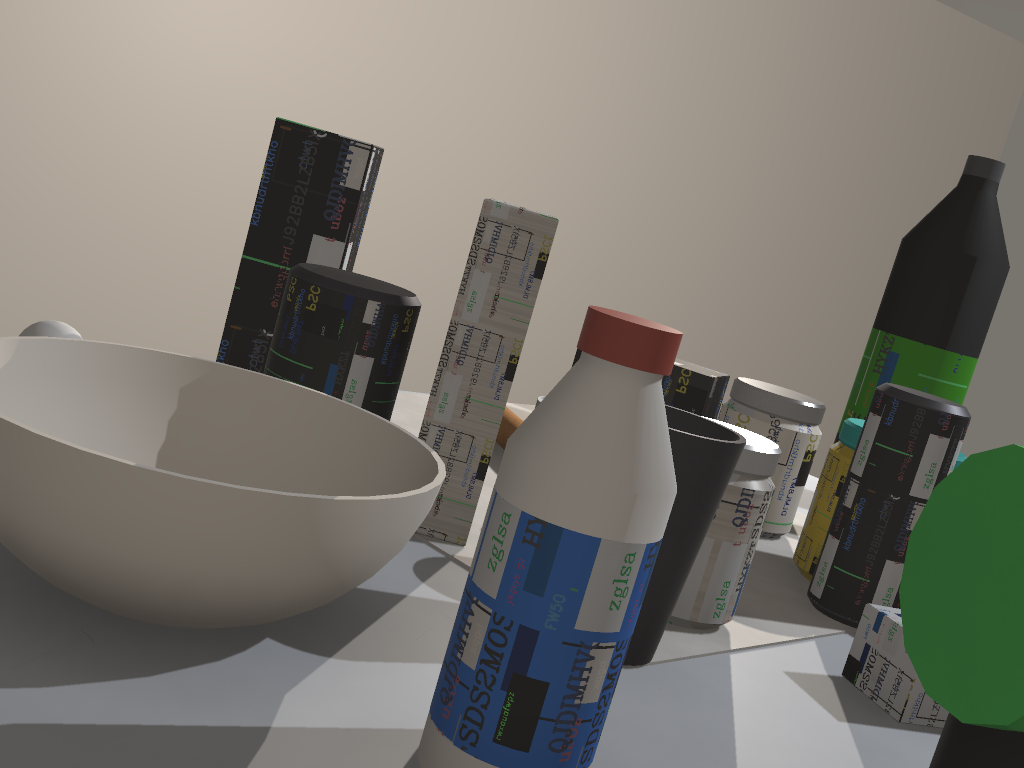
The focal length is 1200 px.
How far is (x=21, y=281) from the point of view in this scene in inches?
156.99

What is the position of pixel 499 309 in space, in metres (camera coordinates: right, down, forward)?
(-0.006, -0.037, 0.593)

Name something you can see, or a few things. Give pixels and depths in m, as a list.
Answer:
- bottle (561, 561): 0.350 m
- can (885, 499): 0.655 m

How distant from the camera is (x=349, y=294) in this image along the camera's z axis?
62.1cm

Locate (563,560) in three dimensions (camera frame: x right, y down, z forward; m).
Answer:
(0.015, 0.051, 0.349)

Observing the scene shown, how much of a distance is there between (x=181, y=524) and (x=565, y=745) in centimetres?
13.5

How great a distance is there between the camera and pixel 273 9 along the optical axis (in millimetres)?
4134

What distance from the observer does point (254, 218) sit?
0.75m

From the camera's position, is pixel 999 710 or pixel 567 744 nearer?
pixel 999 710

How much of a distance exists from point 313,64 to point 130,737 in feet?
13.57

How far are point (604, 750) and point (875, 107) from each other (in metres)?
5.54

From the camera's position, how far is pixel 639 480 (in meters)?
0.35

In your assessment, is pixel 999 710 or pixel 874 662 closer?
pixel 999 710

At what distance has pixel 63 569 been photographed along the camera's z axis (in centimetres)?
39.0

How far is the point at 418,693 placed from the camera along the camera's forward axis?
0.43m

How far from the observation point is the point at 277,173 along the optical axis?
2.445 feet

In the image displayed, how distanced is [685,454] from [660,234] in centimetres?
475.1

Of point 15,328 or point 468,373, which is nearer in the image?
point 468,373
